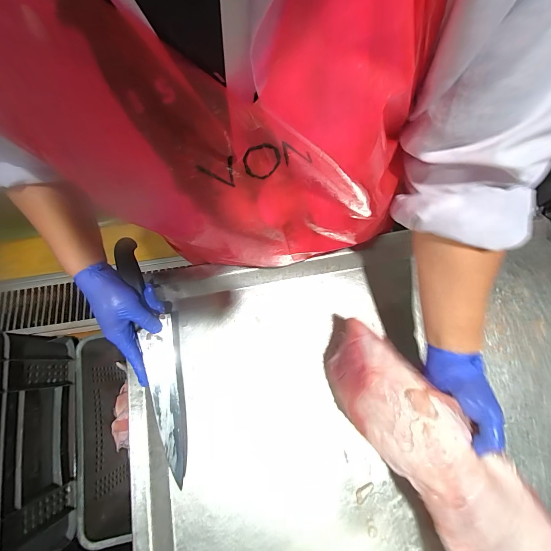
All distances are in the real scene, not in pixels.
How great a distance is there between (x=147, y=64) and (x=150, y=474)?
501 millimetres

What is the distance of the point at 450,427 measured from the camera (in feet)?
1.067

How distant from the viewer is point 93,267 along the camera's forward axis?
38.2cm

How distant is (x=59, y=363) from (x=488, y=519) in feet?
3.051

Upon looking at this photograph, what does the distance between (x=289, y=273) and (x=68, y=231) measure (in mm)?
334

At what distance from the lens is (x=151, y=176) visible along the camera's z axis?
9.22 inches

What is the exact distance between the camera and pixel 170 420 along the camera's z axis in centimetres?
42.2

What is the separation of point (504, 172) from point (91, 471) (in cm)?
107.5

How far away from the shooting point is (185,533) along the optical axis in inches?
16.73

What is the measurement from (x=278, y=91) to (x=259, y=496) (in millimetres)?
521

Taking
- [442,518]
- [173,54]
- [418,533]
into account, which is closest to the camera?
[173,54]

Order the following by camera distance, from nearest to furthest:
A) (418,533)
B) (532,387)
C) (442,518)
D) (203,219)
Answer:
(203,219) < (442,518) < (418,533) < (532,387)

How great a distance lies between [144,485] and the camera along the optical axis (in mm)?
424

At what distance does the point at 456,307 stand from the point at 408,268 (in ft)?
0.655

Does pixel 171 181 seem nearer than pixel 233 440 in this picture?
Yes

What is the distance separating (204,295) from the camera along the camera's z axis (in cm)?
51.8

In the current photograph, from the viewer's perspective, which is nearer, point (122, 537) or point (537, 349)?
point (537, 349)

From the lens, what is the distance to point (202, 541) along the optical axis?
1.391ft

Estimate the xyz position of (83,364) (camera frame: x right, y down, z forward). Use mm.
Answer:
(-547, 254, 841)

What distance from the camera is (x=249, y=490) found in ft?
1.471

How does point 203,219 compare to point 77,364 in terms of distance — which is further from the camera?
point 77,364

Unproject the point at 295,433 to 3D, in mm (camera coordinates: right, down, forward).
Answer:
(33, 254, 475)

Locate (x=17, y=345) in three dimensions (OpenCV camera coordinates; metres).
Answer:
(-0.591, 0.160, 0.676)
